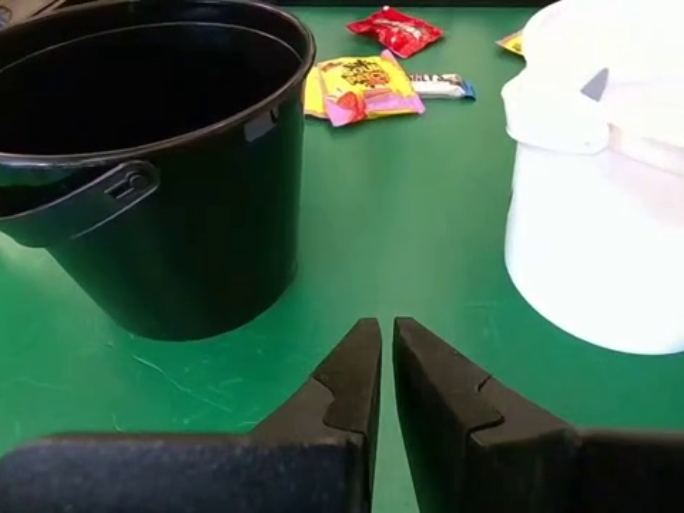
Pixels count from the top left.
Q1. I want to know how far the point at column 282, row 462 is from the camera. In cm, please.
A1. Approximately 3.5 cm

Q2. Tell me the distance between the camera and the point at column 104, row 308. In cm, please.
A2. Approximately 21.4 cm

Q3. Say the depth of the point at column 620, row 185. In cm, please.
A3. Approximately 15.4 cm

